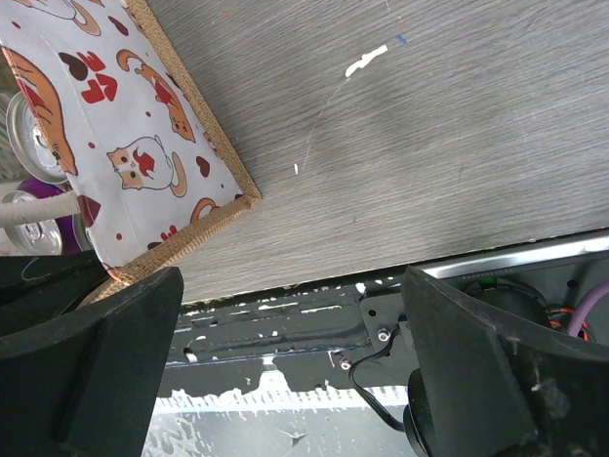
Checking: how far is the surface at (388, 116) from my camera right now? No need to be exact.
10 in

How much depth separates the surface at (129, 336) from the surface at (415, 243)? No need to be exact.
7 in

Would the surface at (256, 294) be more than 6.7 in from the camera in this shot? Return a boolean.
True

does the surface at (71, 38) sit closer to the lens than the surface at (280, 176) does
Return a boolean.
True

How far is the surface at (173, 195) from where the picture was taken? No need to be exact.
9 in

